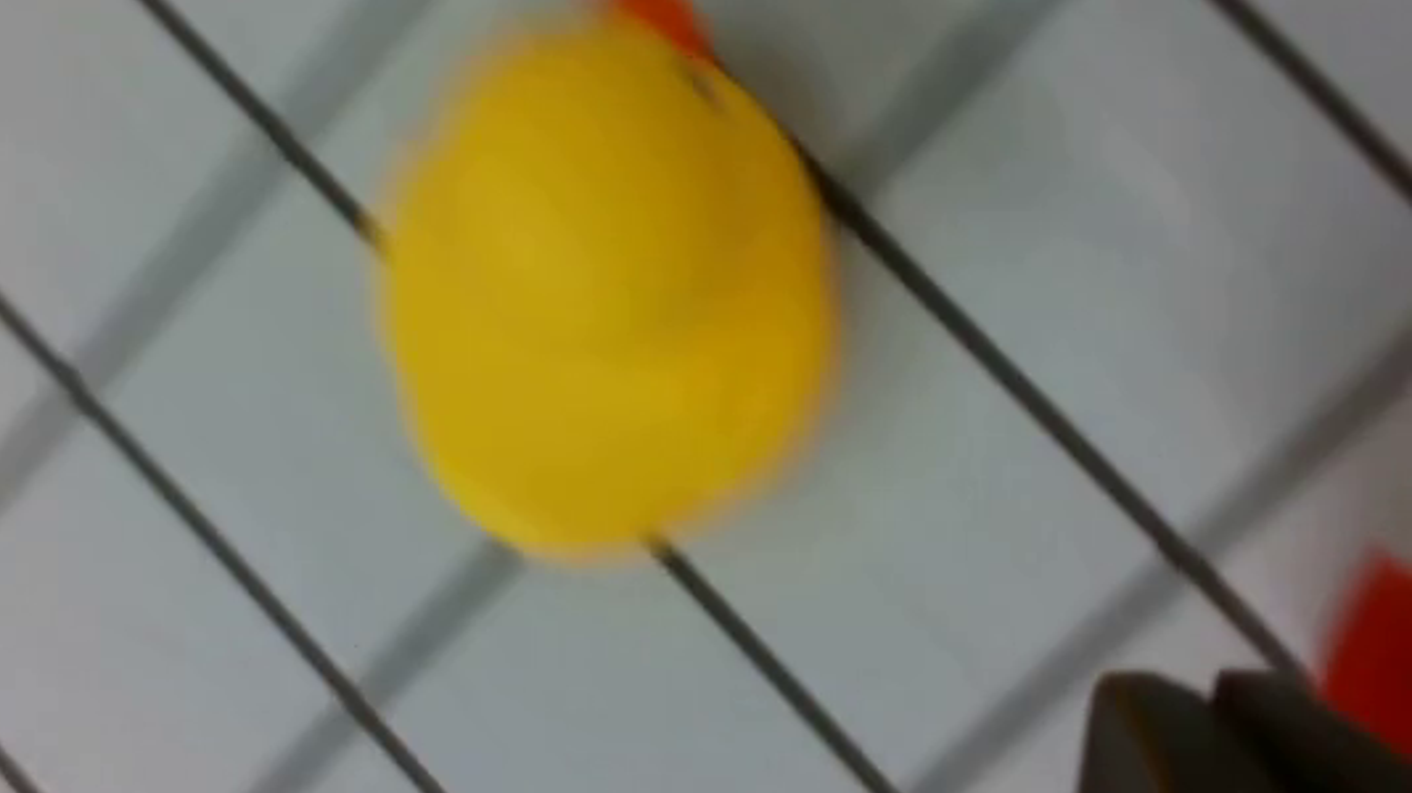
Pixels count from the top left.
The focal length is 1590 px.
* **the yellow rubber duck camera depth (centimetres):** 14.0
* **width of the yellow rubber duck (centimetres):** 4.8
